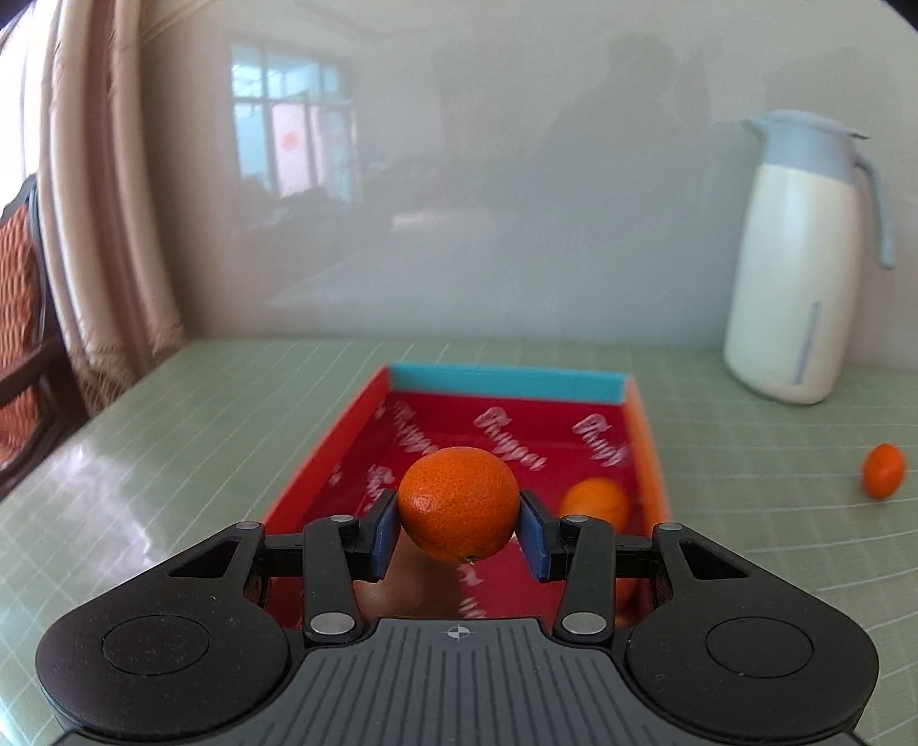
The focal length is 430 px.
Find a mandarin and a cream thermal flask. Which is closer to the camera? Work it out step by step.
Mandarin: at (457, 496), depth ≈ 11.8 cm
Cream thermal flask: at (798, 273), depth ≈ 26.2 cm
Comparison: 11.8 < 26.2
Closer: mandarin
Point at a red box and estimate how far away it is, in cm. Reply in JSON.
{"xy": [559, 428], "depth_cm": 28.9}
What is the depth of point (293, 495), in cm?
18.8
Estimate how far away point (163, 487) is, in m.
0.268
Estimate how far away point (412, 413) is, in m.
0.307
